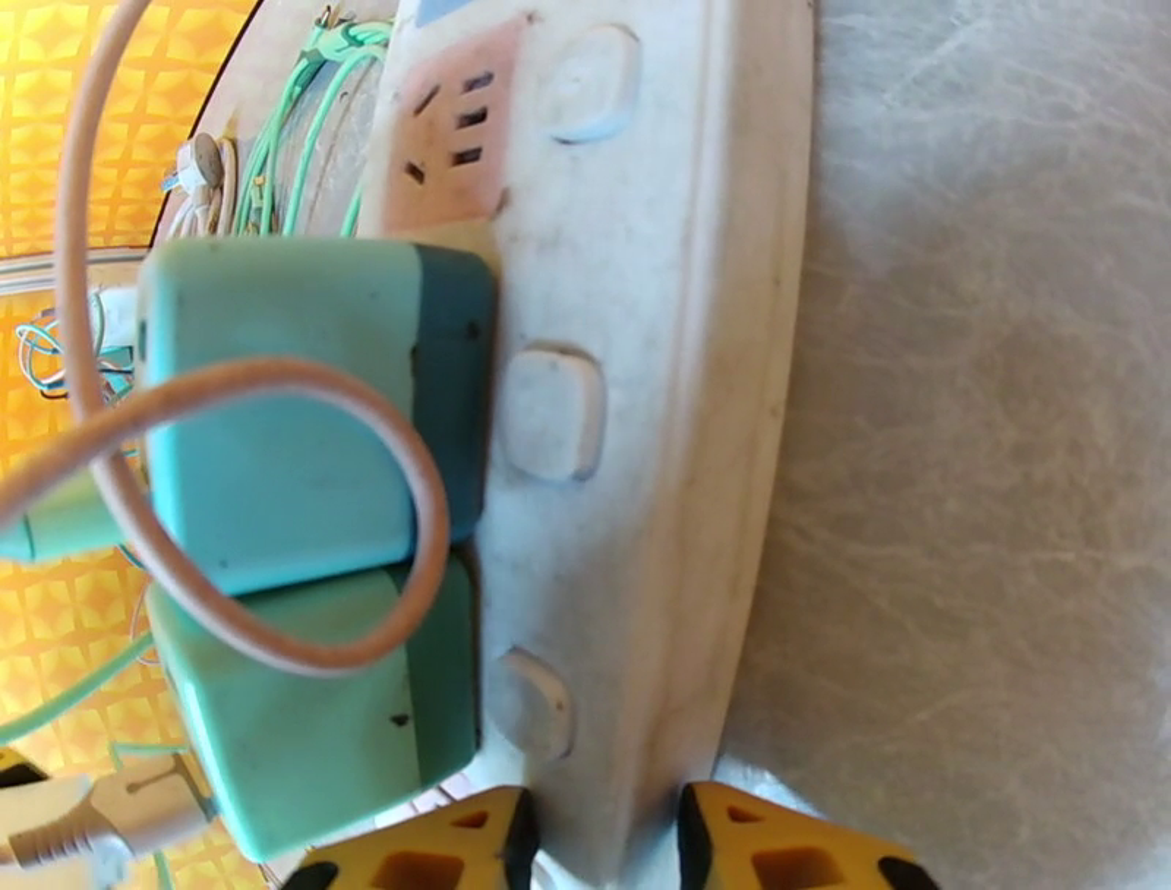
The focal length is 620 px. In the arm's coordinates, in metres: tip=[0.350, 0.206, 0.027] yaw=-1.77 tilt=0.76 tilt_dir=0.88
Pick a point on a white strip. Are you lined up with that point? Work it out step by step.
White strip: at (643, 294)
Where the gripper would land if lowered straight down: (620, 785)
Offset right in the picture ≈ 0.012 m
Offset up in the picture ≈ 0.072 m
Picture right, in the arm's axes = (cos(yaw), sin(yaw)) = (cos(-1.77), sin(-1.77)) = (-0.198, -0.980)
Picture up, in the arm's axes = (-sin(yaw), cos(yaw)) = (0.980, -0.198)
Move = offset right × picture right + offset up × picture up = 0.012 × (-0.198, -0.980) + 0.072 × (0.980, -0.198) = (0.068, -0.026) m
Goal = tip + move = (0.350, 0.206) + (0.068, -0.026) = (0.418, 0.180) m
Distance to move = √(0.068² + (-0.026)²) = 0.073 m
Lined up (within 0.02 m)? 0.073 ≥ 0.02, so no
